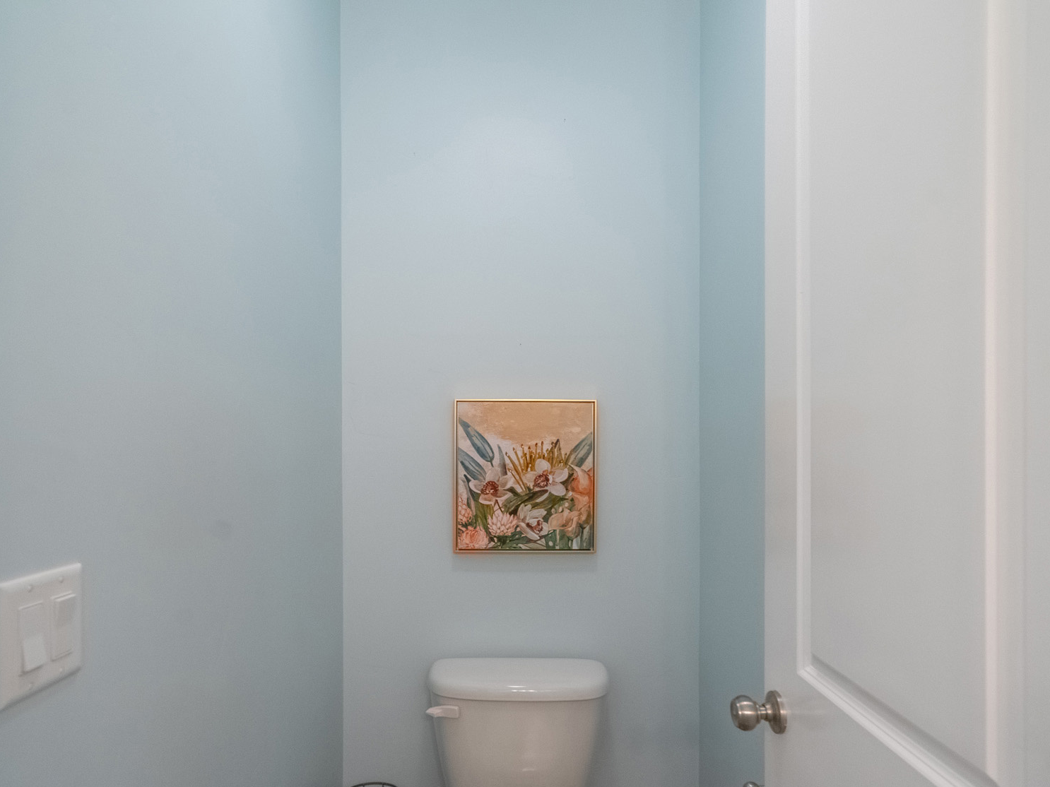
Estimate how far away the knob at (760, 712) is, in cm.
98.5
